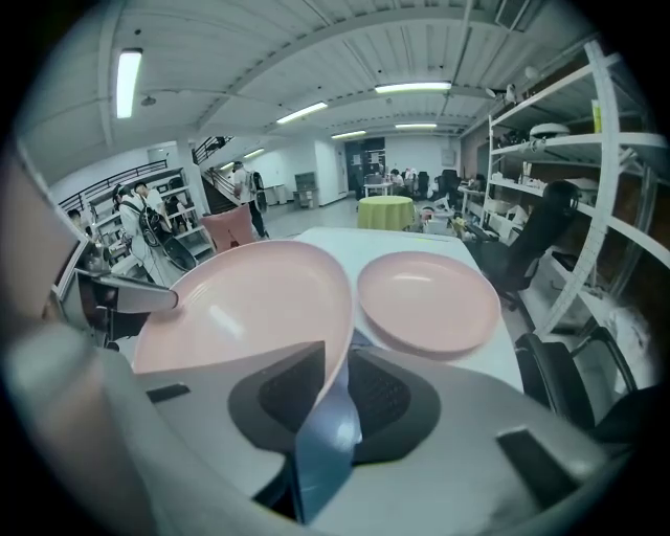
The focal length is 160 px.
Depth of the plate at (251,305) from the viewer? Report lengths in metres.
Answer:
0.160m
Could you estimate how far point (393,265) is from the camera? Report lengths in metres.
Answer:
0.348m
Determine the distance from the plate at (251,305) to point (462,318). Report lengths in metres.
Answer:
0.311m
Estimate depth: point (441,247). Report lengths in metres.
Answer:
0.432m
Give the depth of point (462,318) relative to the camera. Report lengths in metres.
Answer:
0.214m
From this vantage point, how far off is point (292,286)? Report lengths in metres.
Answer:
0.170m
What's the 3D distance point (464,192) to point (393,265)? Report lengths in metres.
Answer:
4.030m
